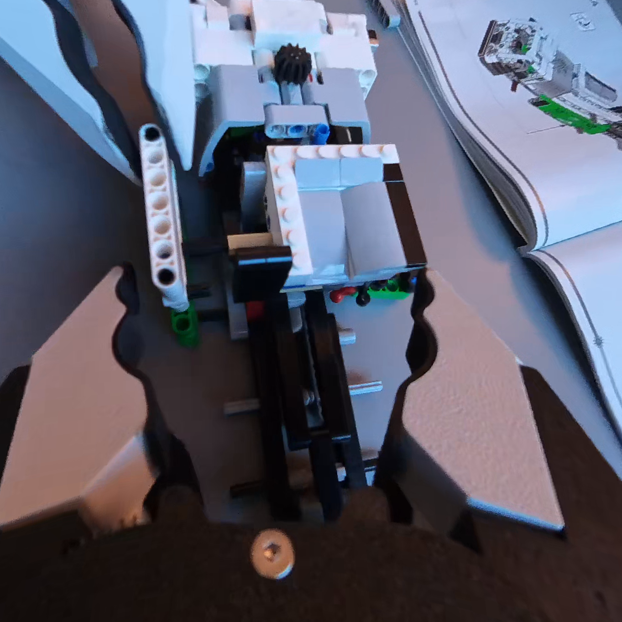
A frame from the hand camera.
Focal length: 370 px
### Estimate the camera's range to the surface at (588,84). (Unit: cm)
26.0 cm

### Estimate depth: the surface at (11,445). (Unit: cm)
6.4 cm

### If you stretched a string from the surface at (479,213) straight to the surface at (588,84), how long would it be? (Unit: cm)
13.8 cm

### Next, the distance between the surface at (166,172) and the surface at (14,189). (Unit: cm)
10.0 cm

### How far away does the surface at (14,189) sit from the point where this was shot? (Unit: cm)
15.6 cm

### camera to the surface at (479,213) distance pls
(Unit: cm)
21.8 cm

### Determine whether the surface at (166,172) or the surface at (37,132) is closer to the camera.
the surface at (166,172)

